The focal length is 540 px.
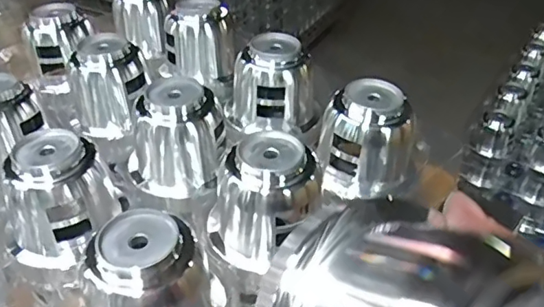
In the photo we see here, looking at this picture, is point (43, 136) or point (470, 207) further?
point (43, 136)

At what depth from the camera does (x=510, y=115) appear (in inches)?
45.34

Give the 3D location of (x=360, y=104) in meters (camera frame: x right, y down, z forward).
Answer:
(0.067, -0.036, 0.403)

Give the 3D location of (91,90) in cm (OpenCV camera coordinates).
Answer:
(-16.2, -5.6, 48.3)

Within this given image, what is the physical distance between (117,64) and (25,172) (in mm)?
161

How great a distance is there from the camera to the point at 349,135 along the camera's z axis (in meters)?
0.408

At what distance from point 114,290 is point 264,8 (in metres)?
1.941

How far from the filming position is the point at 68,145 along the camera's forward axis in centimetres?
37.1

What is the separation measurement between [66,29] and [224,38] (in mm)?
163

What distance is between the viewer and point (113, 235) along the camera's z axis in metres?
0.301

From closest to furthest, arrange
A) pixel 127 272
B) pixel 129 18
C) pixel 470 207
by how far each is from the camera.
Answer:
1. pixel 470 207
2. pixel 127 272
3. pixel 129 18

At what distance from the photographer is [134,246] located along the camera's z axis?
298 mm

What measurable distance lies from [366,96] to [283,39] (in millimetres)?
113

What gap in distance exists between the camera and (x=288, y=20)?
264.3cm

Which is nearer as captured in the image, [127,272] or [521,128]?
[127,272]

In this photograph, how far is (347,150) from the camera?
1.347 feet

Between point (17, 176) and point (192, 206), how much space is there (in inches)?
5.40

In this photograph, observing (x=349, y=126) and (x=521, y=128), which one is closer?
(x=349, y=126)

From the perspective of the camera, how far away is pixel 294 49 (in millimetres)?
480

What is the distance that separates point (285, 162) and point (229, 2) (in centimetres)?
168.6

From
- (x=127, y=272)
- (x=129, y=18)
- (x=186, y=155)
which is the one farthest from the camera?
(x=129, y=18)

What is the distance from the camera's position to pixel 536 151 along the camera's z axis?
3.560ft

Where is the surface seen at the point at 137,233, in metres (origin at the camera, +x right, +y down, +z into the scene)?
(-0.076, 0.045, 0.302)
